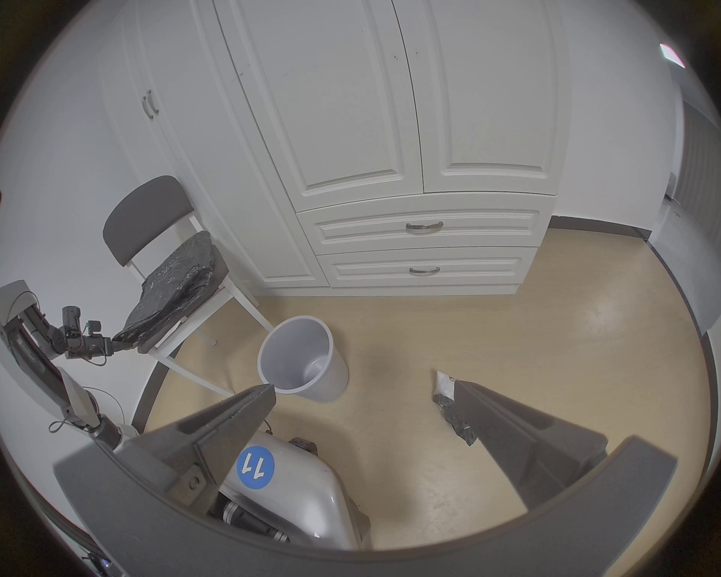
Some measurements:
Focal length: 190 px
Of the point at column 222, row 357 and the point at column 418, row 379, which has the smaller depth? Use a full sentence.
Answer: Between the point at column 222, row 357 and the point at column 418, row 379, the lens is nearest to the point at column 418, row 379.
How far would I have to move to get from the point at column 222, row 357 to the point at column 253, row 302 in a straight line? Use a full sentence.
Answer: The estimated distance from the point at column 253, row 302 to the point at column 222, row 357 is 0.34m.
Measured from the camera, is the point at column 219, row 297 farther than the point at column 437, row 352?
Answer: Nope.
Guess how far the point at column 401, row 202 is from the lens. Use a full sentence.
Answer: The depth of the point at column 401, row 202 is 0.51m.
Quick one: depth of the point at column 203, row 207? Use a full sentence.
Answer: The camera depth at the point at column 203, row 207 is 0.62m.
